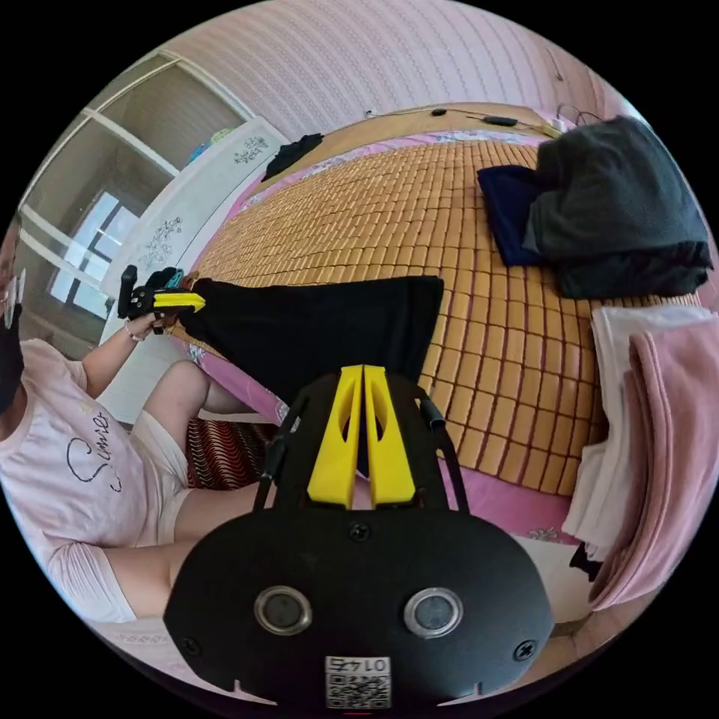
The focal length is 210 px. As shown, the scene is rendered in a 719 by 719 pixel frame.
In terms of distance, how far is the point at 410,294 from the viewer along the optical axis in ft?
0.89

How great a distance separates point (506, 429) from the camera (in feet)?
0.59

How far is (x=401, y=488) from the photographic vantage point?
60mm

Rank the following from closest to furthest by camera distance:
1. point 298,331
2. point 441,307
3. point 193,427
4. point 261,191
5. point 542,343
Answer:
point 542,343, point 441,307, point 298,331, point 193,427, point 261,191

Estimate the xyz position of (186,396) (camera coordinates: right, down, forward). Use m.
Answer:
(-0.538, 0.090, 0.518)

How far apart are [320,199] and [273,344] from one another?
0.49 metres

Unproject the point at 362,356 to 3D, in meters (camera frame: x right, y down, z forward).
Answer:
(0.002, -0.015, 0.276)

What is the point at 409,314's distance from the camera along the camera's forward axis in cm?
26.6

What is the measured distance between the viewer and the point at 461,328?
23.3 centimetres

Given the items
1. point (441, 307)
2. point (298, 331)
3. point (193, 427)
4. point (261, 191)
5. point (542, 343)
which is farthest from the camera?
point (261, 191)

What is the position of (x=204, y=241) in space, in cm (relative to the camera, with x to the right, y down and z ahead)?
(-105.4, -84.6, 104.2)

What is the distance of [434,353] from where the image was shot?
240 millimetres

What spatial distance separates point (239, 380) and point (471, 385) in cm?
41.6

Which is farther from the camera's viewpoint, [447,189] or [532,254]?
[447,189]

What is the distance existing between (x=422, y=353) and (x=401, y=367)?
3.1 centimetres

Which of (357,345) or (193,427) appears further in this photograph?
(193,427)

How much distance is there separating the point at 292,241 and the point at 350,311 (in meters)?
0.36

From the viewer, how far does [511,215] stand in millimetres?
209

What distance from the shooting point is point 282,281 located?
427 millimetres

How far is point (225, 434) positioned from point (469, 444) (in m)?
0.62

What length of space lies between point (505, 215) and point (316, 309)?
33.1 cm

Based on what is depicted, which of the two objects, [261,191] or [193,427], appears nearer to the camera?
[193,427]

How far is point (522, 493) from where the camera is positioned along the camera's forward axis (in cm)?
15.4
